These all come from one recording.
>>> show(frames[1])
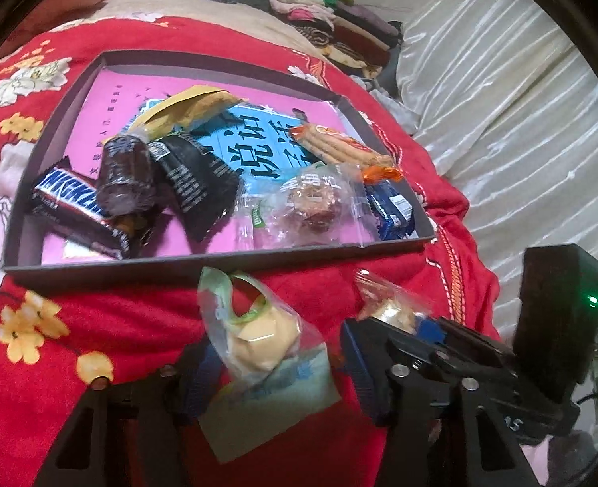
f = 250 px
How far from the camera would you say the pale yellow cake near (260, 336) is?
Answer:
0.090 m.
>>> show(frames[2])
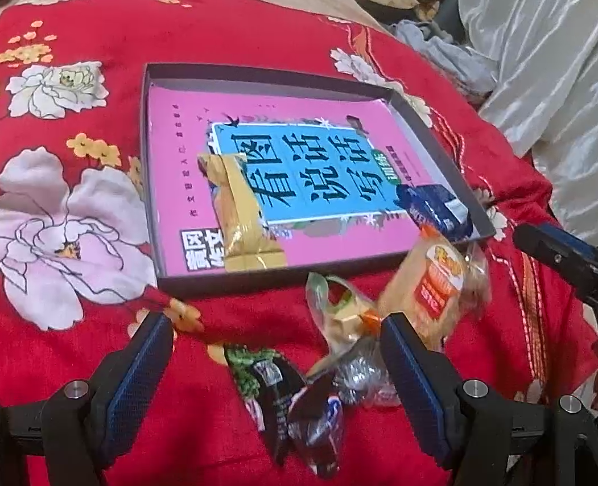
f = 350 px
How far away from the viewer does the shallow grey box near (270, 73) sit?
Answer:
0.337 m.
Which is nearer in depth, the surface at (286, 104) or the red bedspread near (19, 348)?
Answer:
The red bedspread near (19, 348).
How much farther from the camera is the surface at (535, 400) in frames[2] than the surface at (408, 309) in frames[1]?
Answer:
0.108 m.
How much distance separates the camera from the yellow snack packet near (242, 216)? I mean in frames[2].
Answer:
0.208 m.
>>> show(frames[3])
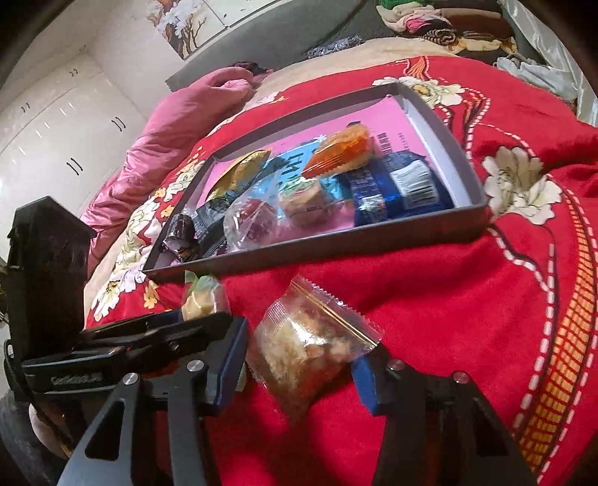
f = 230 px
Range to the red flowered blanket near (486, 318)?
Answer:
0.077 m.
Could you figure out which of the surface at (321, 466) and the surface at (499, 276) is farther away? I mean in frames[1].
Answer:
The surface at (499, 276).
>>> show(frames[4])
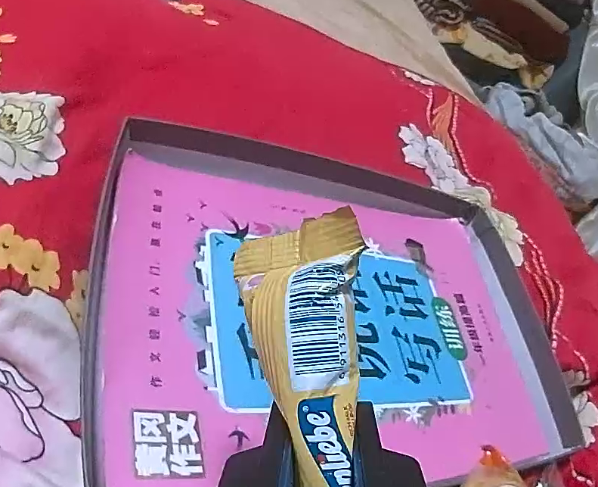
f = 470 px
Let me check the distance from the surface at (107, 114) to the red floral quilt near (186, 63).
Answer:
0.118 m.
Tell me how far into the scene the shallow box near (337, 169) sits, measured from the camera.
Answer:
0.340 m.
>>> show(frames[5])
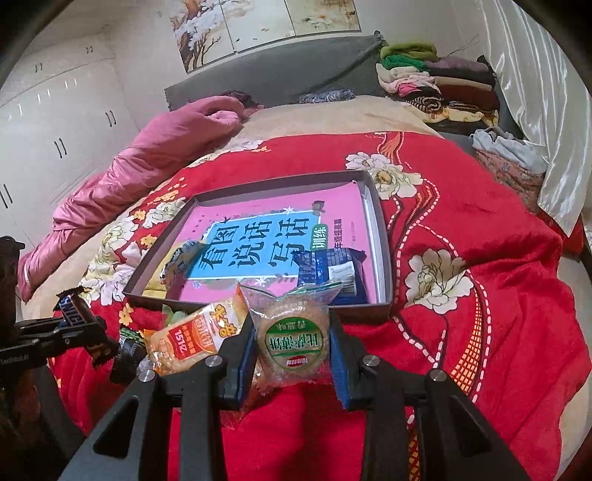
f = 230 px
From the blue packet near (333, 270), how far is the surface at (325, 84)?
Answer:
1.947 m.
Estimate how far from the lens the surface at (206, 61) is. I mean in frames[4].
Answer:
0.416 m.
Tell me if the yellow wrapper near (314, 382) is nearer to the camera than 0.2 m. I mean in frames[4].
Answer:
Yes.
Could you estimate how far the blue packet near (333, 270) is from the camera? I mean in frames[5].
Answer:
0.188 m.
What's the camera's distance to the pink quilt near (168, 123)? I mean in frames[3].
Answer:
0.584 m.
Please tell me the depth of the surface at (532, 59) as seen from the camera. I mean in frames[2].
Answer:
1.109 m.
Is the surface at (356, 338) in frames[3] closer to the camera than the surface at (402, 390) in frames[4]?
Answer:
Yes.
